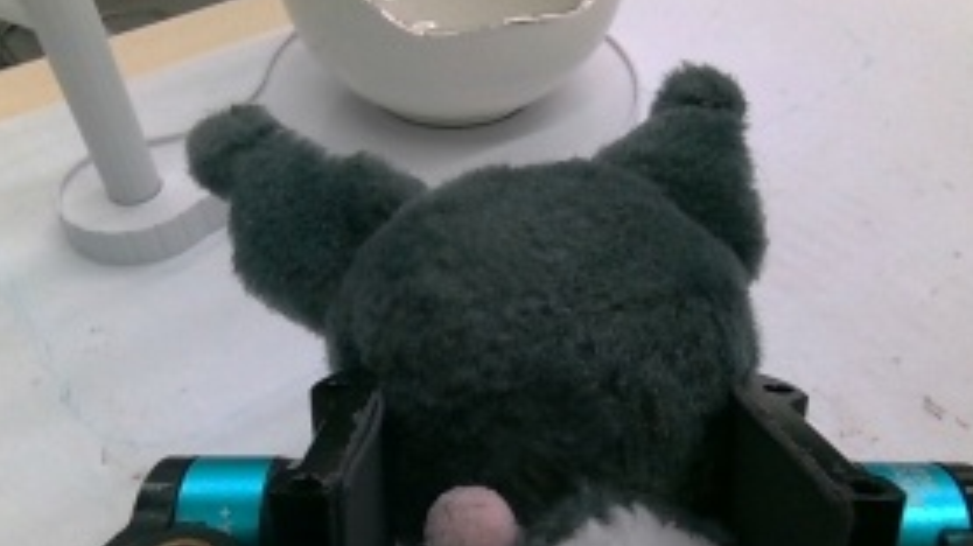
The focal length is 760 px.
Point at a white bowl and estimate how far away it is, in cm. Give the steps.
Position in the image: (453, 43)
Edge pixels: (309, 47), (593, 47)
Size in pixels = 593 - 309 = 284 px
Physical size ≈ 10.6 cm
Distance = focal length · physical size / size in pixels = 760 · 10.6 / 284 = 28.4 cm
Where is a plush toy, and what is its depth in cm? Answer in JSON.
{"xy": [484, 327], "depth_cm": 7.9}
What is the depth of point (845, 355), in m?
0.264
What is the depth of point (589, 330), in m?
0.080
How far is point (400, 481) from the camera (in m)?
0.089
